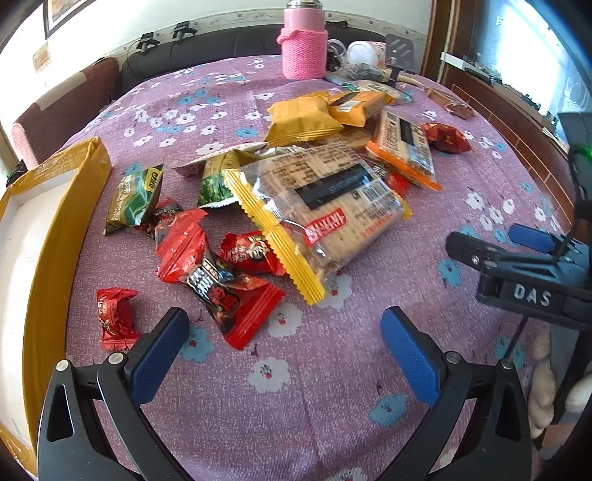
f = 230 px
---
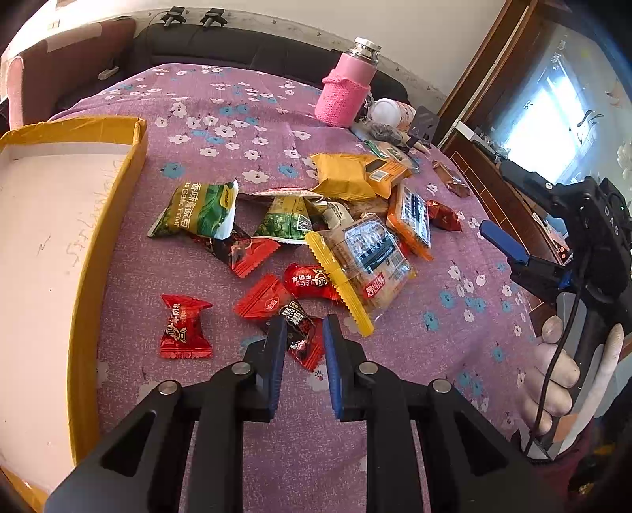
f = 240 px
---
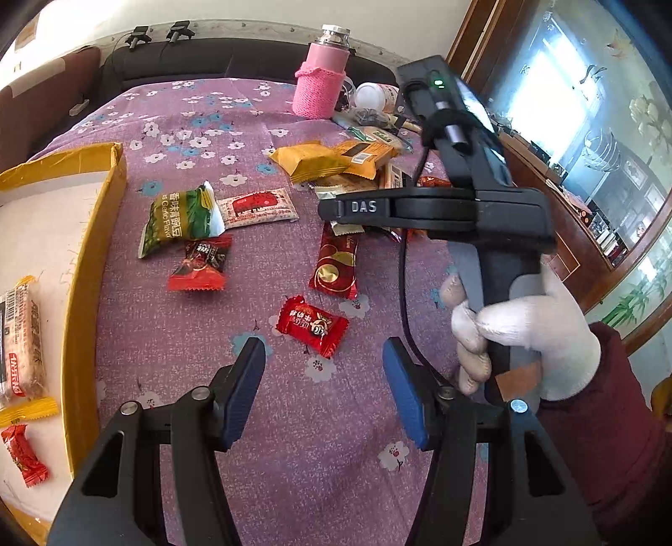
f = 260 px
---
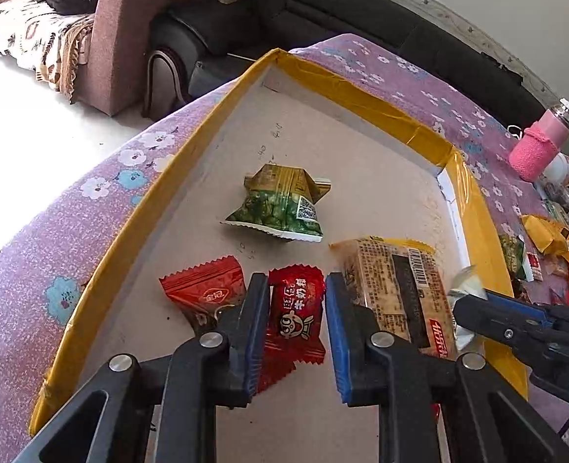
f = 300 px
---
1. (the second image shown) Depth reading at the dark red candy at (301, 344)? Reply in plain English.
The dark red candy at (301, 344) sits about 15.0cm away.
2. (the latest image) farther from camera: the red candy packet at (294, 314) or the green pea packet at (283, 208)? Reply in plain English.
The green pea packet, I'd say.
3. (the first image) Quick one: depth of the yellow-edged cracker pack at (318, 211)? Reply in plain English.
Approximately 11.4cm.
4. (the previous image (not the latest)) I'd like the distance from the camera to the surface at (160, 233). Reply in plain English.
It's 15.5cm away.
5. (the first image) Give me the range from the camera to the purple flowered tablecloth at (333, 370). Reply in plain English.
Close to 9.8cm.
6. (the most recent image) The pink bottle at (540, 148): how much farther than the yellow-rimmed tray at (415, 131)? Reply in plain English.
About 12.0cm further away.
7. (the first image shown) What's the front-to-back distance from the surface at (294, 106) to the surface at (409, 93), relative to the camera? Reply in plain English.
Roughly 16.6cm.
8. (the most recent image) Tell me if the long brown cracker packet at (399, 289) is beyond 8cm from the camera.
Yes.
